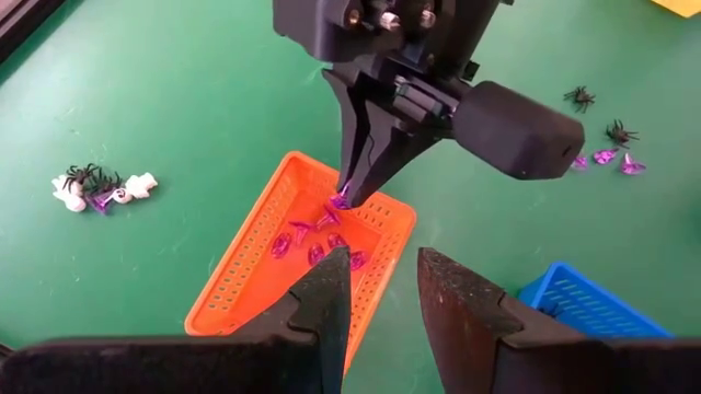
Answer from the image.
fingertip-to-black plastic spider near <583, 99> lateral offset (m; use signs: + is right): 0.236
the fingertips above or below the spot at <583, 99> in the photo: below
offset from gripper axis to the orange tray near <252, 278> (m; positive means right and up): (-0.096, -0.110)
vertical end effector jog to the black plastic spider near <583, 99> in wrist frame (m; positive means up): 0.029
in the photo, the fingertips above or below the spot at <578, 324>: above
